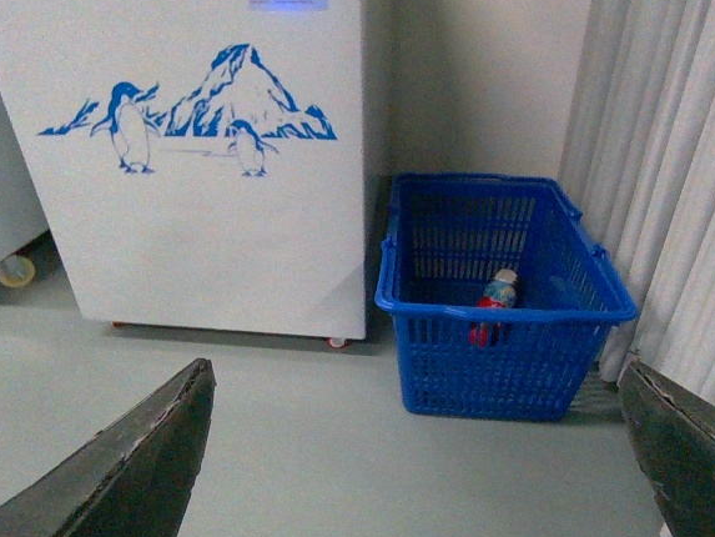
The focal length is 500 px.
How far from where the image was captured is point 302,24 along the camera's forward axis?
1.981 feet

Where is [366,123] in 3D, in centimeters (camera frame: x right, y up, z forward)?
(1.3, 20.4, 69.5)

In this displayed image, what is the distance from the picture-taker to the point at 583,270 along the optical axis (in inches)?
30.09

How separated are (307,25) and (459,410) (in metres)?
0.589

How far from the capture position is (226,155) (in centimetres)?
70.0

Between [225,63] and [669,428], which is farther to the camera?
[225,63]

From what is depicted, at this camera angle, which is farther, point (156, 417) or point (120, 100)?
point (120, 100)

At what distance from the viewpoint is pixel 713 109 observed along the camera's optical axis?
1.728ft

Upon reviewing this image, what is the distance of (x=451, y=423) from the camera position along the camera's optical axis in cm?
77.6

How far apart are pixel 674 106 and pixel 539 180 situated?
369 mm

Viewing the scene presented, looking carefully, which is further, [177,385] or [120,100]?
[120,100]

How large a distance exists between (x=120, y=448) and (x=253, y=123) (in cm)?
64.9

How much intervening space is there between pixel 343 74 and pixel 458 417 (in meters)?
0.540

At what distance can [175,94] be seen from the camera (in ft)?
2.172

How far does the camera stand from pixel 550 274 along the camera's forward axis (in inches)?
35.20

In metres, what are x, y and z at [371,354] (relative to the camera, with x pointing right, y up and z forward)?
(0.025, -0.155, 0.901)

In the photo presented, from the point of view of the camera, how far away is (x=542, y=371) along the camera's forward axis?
711mm

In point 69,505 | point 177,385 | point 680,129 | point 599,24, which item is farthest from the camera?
point 599,24

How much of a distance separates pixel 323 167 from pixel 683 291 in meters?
0.487

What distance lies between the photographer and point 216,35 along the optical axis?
617 mm

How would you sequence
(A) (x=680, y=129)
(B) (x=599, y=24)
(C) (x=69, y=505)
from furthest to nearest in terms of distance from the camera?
(B) (x=599, y=24) > (A) (x=680, y=129) > (C) (x=69, y=505)

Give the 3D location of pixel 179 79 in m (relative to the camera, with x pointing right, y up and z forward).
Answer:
(-0.231, 0.246, 0.648)

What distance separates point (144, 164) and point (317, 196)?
0.832 feet
